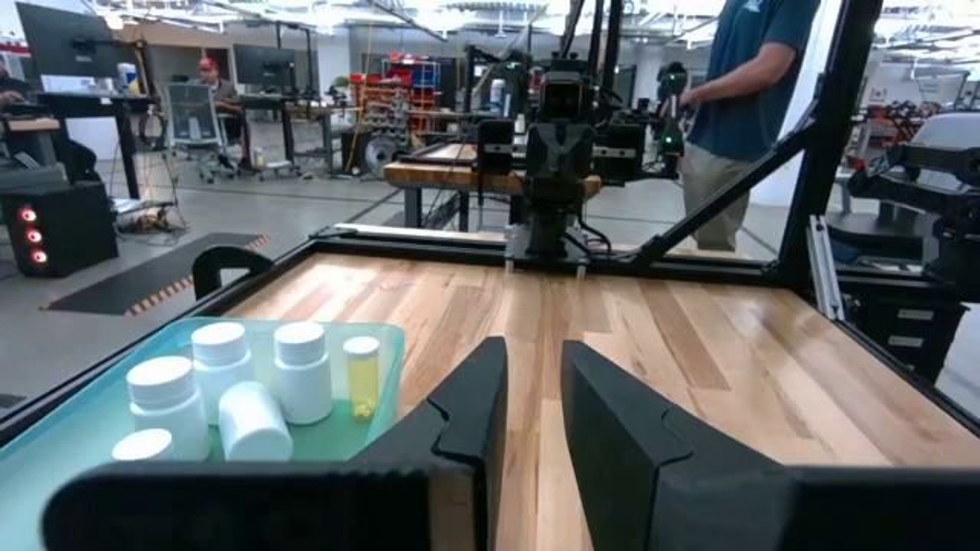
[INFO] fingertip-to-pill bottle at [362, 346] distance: 293 millimetres.
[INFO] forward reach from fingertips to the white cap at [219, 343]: 221 millimetres.
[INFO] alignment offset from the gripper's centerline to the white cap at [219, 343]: Left by 209 millimetres, then down by 109 millimetres.
